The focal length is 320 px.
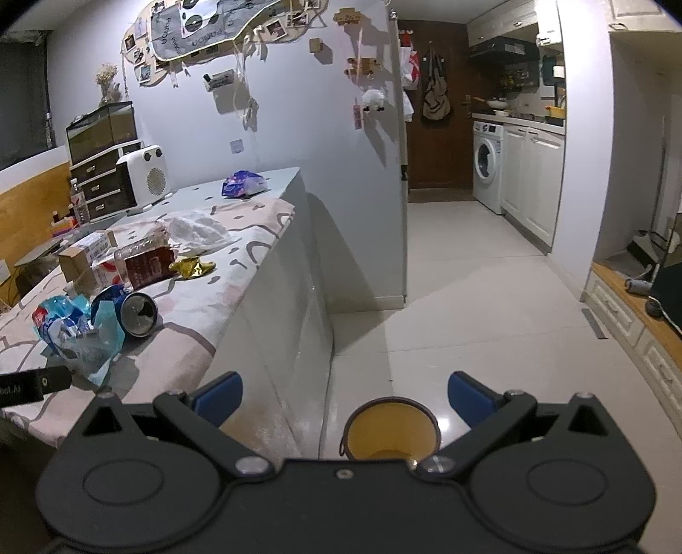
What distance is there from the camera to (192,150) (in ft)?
3.87

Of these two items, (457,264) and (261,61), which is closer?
(261,61)

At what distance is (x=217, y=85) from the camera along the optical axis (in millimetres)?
985

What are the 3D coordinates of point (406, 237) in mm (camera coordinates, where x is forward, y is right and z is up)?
(1426, 266, 268)

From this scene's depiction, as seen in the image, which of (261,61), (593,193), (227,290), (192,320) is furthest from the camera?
(593,193)

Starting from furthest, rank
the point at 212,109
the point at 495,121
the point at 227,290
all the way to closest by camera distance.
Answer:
the point at 495,121 → the point at 212,109 → the point at 227,290

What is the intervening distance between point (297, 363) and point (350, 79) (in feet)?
3.48

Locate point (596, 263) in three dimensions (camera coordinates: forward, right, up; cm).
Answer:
(134.7, 137.2, 17.8)

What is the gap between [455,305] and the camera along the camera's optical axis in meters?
1.60

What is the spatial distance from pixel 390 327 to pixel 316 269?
486 millimetres

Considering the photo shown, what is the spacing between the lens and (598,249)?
131.1 cm

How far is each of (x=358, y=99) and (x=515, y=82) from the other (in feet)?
8.15

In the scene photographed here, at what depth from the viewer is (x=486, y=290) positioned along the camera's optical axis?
167.7 cm

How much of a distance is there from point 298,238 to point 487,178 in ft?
7.89

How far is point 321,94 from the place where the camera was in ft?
3.52

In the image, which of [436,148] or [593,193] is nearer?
[593,193]

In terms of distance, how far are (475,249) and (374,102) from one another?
1395 millimetres

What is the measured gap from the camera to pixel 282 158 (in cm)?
122.2

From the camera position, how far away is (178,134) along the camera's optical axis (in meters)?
1.13

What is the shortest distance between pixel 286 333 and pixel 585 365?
129.4 cm

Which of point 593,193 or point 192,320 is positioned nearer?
point 192,320

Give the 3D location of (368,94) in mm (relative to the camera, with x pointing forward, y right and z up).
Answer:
(1029, 79, 765)

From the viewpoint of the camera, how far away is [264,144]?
1185 millimetres
